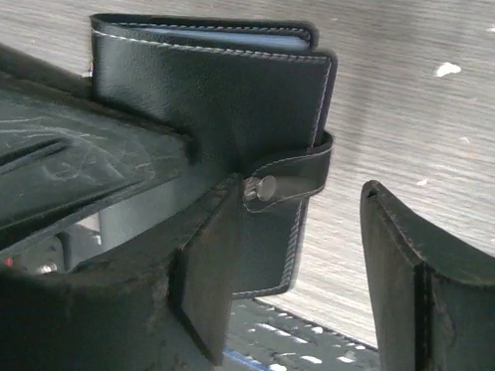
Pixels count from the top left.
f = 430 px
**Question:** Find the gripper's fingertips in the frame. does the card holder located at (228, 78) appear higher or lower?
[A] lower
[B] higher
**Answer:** B

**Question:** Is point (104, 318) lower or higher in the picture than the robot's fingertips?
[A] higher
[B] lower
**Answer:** B

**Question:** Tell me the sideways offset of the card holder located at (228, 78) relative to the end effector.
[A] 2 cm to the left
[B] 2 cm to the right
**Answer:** A

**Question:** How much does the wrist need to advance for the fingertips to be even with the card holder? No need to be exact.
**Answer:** 2 cm

